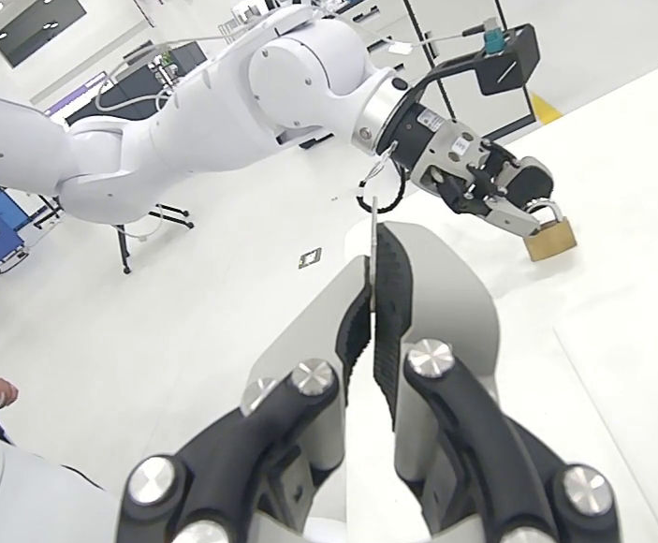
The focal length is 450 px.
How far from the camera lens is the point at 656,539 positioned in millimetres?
227

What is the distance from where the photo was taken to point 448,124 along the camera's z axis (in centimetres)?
39.4

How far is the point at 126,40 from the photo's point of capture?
5.802 m

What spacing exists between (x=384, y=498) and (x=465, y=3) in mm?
1885

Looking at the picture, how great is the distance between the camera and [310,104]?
385 millimetres

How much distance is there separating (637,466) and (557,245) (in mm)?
212

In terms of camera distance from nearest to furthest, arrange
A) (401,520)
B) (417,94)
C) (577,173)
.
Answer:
1. (401,520)
2. (417,94)
3. (577,173)

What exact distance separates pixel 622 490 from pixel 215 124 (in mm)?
422

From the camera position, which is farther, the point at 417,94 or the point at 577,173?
the point at 577,173

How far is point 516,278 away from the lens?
42.9 cm

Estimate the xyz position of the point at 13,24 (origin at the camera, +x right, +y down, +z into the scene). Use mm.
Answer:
(-3979, -3115, 5507)

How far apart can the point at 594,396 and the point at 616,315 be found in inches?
2.93

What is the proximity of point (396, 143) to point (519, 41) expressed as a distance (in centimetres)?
12.2

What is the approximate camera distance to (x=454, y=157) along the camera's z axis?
1.244 ft

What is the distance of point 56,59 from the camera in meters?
5.691

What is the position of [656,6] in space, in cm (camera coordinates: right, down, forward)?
(178.8, -144.3, 223.1)

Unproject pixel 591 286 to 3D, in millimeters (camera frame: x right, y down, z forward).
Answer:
(225, 13, 371)

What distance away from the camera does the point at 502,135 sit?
1.956 m

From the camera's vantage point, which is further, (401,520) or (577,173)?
(577,173)

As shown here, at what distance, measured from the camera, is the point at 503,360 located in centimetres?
37.0

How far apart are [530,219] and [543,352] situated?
11.7cm

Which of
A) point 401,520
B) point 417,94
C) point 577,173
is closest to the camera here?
point 401,520
